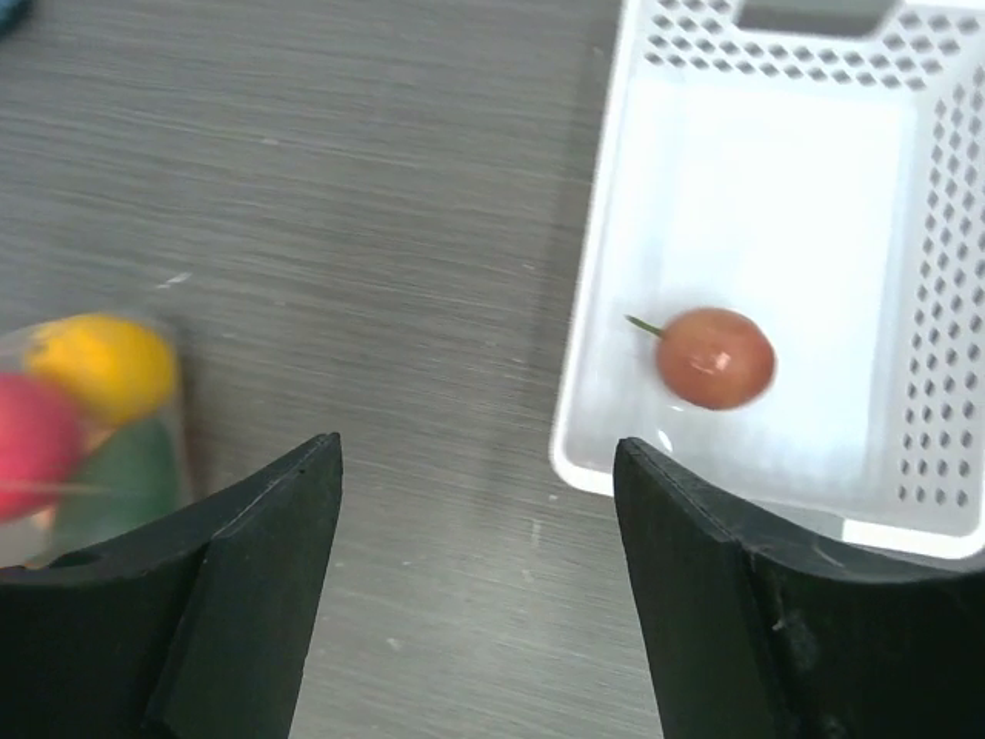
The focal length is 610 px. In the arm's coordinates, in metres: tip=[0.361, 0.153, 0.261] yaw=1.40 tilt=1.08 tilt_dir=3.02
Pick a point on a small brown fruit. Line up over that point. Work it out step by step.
Small brown fruit: pixel (714, 357)
Going straight down, the gripper lands at: (521, 480)
Error right in the picture: about 0.109 m
Error up in the picture: about 0.063 m
Picture right, in the arm's axes = (cos(yaw), sin(yaw)) = (cos(1.40), sin(1.40)) = (0.170, 0.985)
Picture up, in the arm's axes = (-sin(yaw), cos(yaw)) = (-0.985, 0.170)
Move = error right * picture right + error up * picture up = 0.109 * (0.170, 0.985) + 0.063 * (-0.985, 0.170) = (-0.044, 0.118) m
Goal = tip + move = (0.361, 0.153) + (-0.044, 0.118) = (0.317, 0.271) m
Distance to move = sqrt((-0.044)^2 + 0.118^2) = 0.126 m
Lined up to begin with (within 0.02 m)? 0.126 >= 0.02, so no
